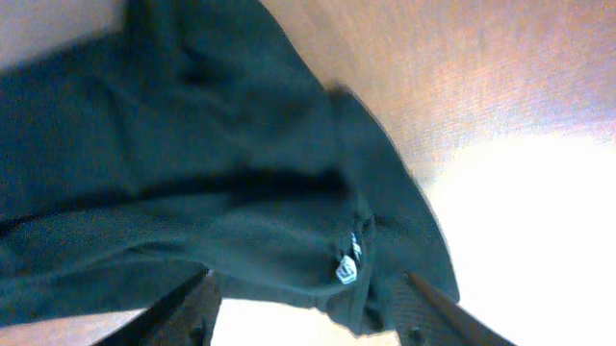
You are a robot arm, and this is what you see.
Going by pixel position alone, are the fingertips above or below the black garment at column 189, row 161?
Below
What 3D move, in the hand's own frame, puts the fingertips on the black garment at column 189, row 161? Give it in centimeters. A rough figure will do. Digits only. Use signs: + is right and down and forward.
(-11, 4, 20)
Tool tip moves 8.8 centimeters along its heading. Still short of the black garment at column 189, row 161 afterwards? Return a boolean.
True
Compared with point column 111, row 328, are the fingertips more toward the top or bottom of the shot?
Top
